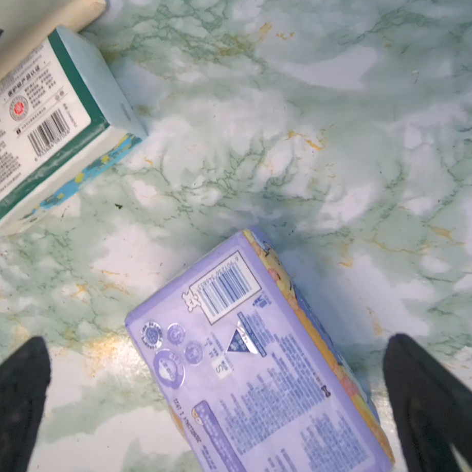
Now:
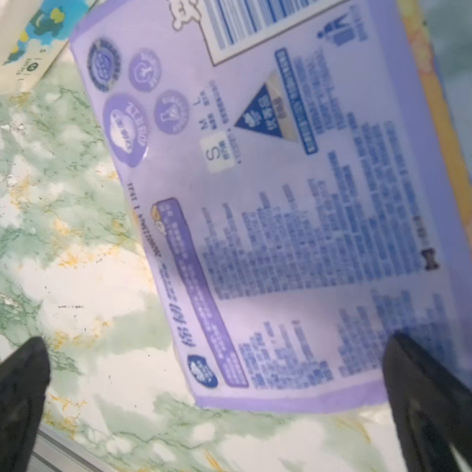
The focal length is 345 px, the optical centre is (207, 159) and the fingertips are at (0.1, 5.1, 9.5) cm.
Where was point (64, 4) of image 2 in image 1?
[66, 190]
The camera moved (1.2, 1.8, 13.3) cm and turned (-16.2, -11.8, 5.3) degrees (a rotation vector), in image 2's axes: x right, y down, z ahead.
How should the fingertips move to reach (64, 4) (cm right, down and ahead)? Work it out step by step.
Match in image 1: (66, 190)
Lens distortion: small, but non-square pixels can throw off triangulation
Estimated depth ≈ 16.4 cm
Right of the camera ≈ -6.8 cm
Down from the camera ≈ -6.9 cm
Offset = (right, down, depth) − fingertips = (-6.8, -6.9, 16.4) − (0.1, 5.1, 9.5) = (-6.9, -12.0, 6.9) cm
Between the fingers? no
